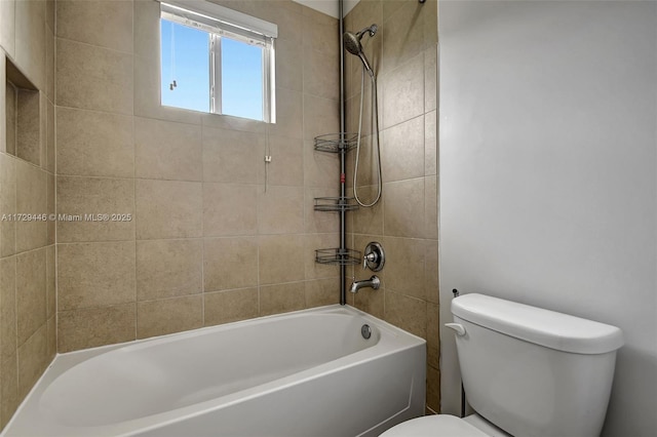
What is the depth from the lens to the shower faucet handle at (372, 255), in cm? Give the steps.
Edge pixels: (374, 241), (374, 272)
True size parallel to the image plane ≈ 19.0 cm
Size in pixels = 272 - 241 = 31 px
Focal length ≈ 310 px
Depth = focal length * true size / size in pixels = 310 * 19.0 / 31 = 190.0 cm
